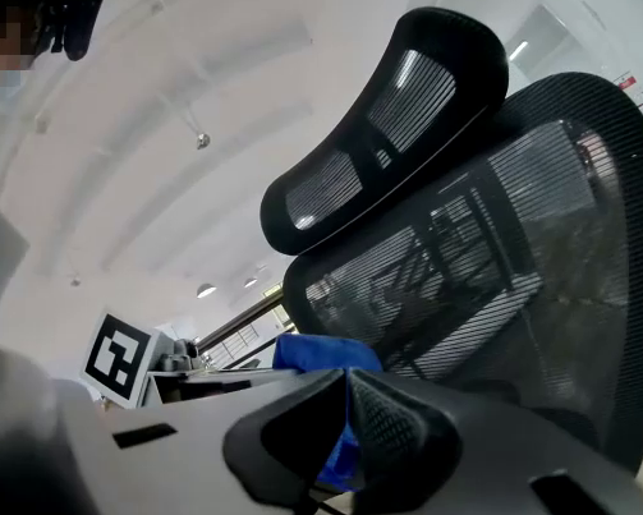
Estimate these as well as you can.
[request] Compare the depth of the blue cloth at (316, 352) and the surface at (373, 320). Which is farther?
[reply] surface at (373, 320)
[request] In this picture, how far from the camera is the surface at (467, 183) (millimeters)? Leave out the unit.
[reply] 149
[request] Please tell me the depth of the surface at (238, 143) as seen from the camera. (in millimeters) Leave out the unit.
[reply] 3124
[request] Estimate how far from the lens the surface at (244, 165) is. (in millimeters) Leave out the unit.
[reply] 3604
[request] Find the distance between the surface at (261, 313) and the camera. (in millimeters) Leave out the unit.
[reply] 1073
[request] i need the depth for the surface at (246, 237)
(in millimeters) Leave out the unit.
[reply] 5599
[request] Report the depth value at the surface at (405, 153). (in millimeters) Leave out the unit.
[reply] 178
